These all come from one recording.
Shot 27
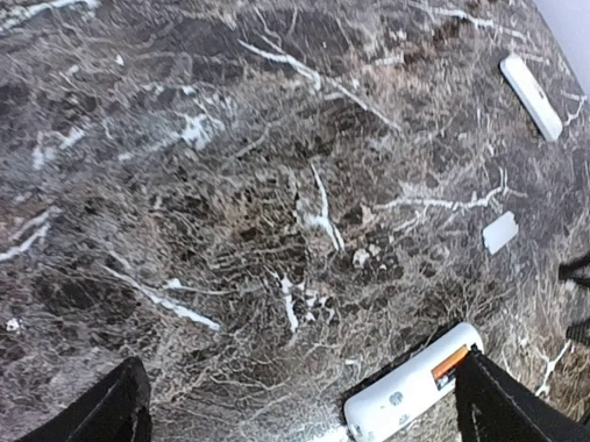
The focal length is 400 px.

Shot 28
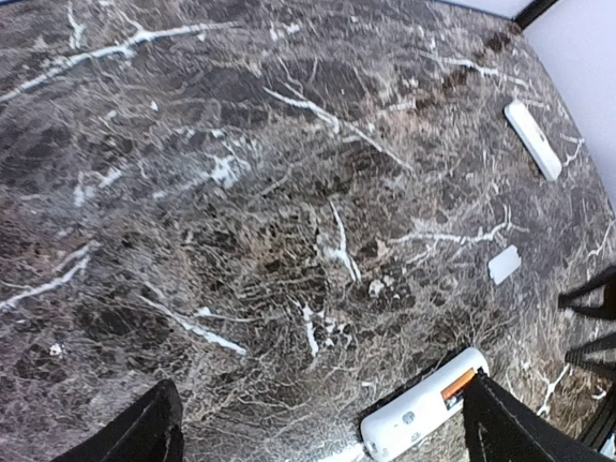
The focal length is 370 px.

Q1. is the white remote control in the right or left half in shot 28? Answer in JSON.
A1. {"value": "right"}

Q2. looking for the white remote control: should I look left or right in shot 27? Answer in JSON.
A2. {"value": "right"}

